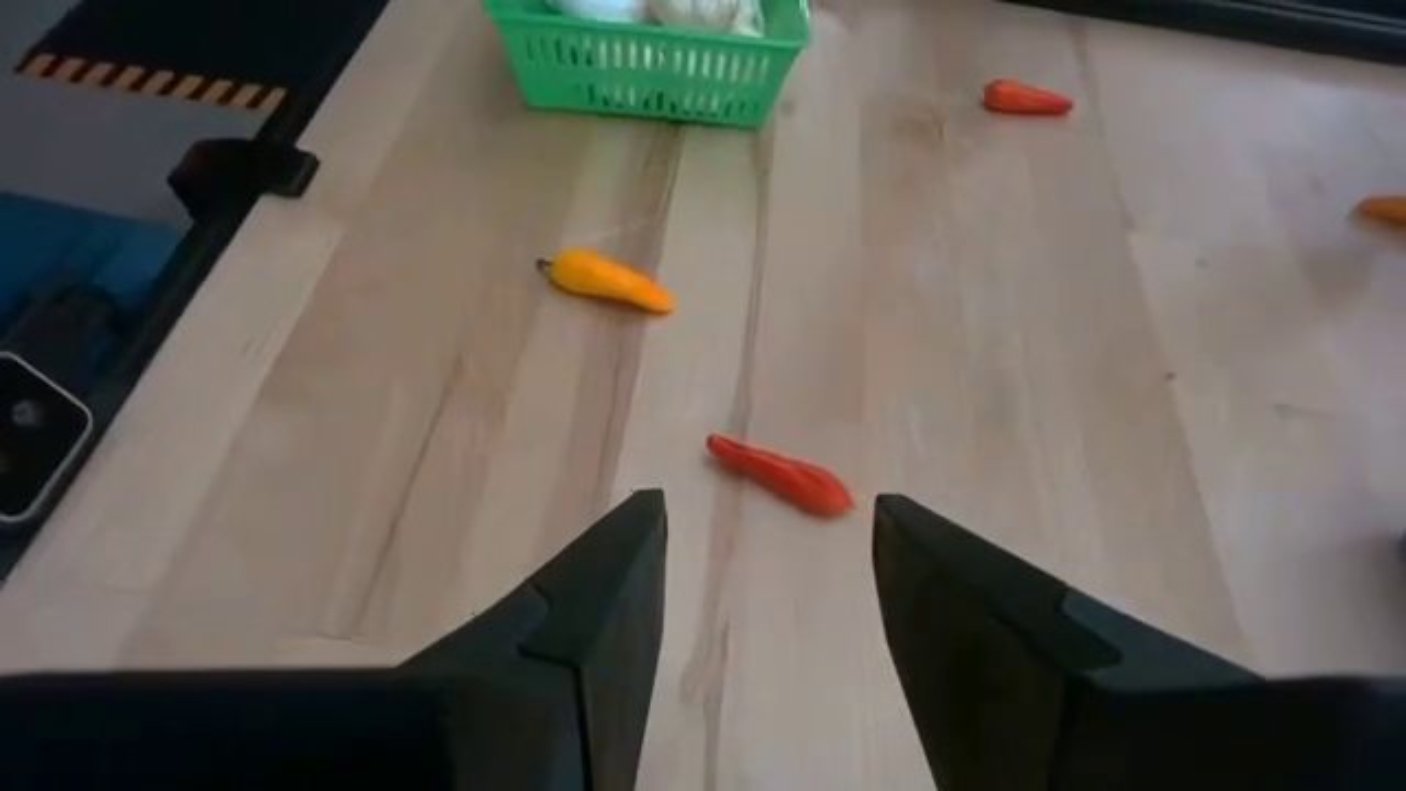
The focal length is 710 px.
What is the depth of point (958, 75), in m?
0.428
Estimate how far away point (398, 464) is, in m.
0.259
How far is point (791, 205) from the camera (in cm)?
35.3
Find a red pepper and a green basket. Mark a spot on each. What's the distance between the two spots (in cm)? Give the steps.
Red pepper: pixel (787, 475), depth ≈ 26.4 cm
Green basket: pixel (594, 67), depth ≈ 34.3 cm
Difference in the image plane ≈ 20.7 cm
Depth difference = 34.3 - 26.4 = 7.9 cm
Total distance = sqrt(difference in the image plane^2 + depth difference^2) = sqrt(20.7^2 + 7.9^2) = 22.2 cm
